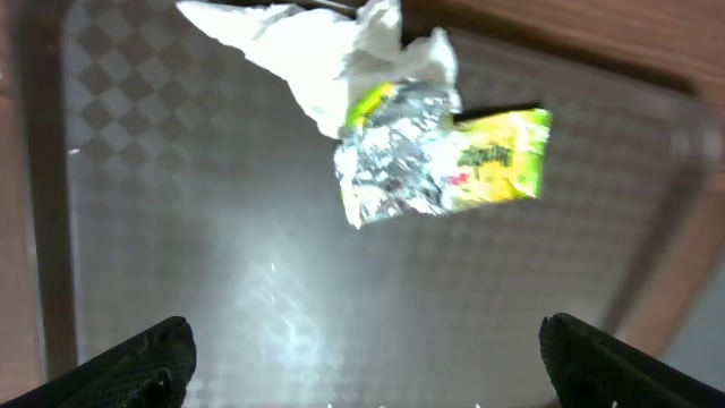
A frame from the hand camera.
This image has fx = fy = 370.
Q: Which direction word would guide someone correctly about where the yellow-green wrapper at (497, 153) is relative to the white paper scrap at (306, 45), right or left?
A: right
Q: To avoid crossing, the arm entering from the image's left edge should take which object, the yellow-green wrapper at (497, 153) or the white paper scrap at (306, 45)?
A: the white paper scrap
